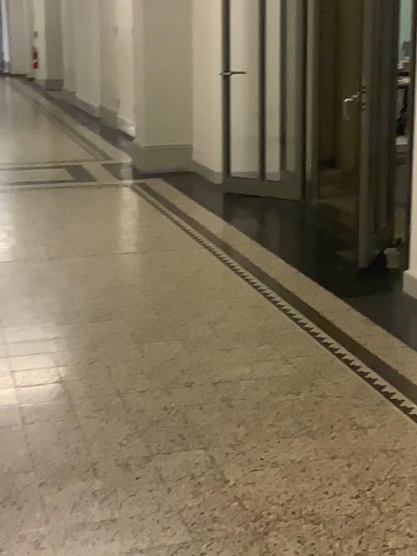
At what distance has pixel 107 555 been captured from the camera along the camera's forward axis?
2922 mm

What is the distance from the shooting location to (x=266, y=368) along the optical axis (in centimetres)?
435

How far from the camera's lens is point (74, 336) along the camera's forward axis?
474 cm

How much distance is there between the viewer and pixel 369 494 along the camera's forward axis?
3.26m

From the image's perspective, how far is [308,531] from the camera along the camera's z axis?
3.04 meters

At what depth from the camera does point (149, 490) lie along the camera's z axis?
330cm

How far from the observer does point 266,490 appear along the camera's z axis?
329 centimetres

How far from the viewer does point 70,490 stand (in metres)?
3.30
